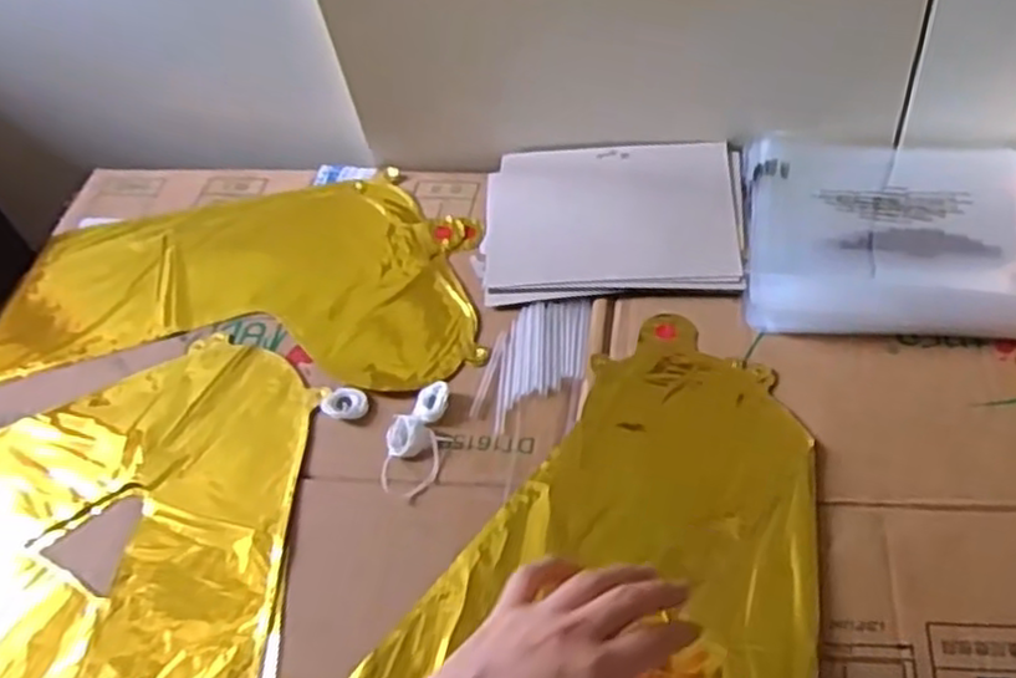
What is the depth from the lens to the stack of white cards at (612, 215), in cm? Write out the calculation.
Edge pixels: (485, 231), (741, 215)
Real size across the line of sight: about 20.6 cm
Size in pixels = sqrt((741 - 485)^2 + (231 - 215)^2) = 256 px
Focal length: about 850 px
Depth = focal length * real size / size in pixels = 850 * 20.6 / 256 = 68.4 cm
